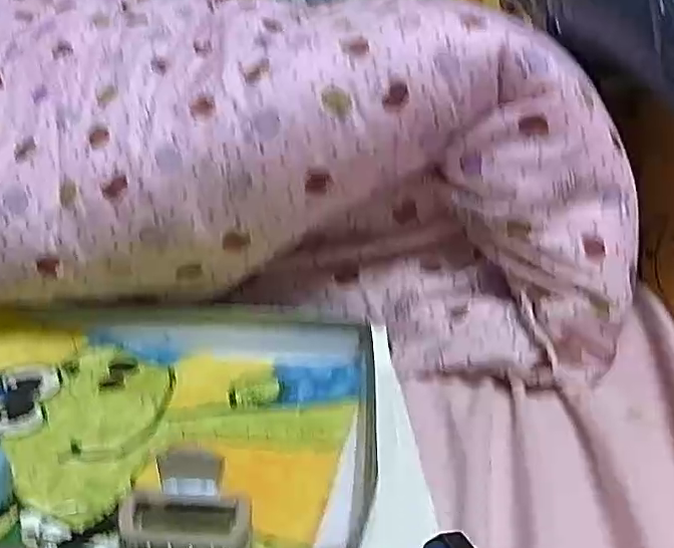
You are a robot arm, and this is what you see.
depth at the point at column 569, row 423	0.377m
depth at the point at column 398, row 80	0.395m
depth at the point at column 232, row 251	0.426m
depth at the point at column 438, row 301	0.472m
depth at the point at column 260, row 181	0.402m
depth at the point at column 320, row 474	0.339m
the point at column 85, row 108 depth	0.431m
